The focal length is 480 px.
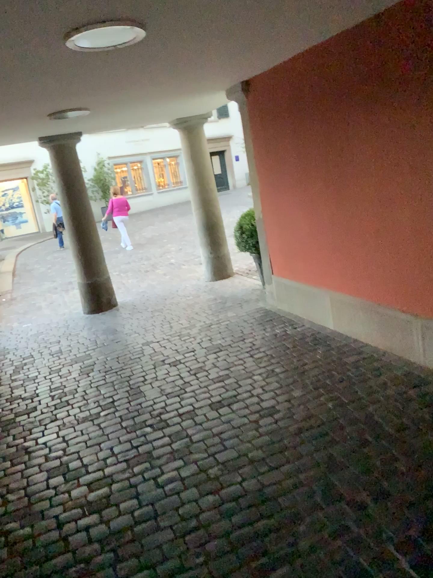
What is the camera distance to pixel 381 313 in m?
3.34

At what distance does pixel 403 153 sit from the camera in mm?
2797

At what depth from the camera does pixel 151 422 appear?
9.63 feet

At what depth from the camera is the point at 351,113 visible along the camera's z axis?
3.12 m

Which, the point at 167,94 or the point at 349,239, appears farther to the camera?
the point at 167,94

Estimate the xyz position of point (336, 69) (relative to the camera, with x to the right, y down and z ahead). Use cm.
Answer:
(79, -140, 315)

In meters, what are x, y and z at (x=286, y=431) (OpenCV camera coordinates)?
(0.38, 0.80, 2.57)

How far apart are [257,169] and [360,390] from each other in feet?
8.11

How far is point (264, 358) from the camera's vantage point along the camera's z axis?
3615 millimetres

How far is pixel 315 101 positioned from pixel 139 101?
158 cm

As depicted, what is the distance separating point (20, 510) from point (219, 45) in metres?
2.66

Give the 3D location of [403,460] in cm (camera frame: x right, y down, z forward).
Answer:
(85, 80, 216)

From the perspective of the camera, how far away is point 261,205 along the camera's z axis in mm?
4668

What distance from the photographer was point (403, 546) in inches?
67.1

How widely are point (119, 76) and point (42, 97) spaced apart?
0.65 metres

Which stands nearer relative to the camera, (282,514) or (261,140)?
(282,514)

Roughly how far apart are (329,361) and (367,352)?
30 centimetres

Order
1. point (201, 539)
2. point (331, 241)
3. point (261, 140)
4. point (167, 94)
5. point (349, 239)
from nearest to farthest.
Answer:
point (201, 539), point (349, 239), point (331, 241), point (167, 94), point (261, 140)

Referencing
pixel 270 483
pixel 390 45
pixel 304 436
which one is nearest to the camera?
pixel 270 483

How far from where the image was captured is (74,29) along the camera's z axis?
2.03 metres

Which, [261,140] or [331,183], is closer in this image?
[331,183]

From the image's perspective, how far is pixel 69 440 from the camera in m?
2.89

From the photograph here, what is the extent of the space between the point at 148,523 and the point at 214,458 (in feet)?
1.63
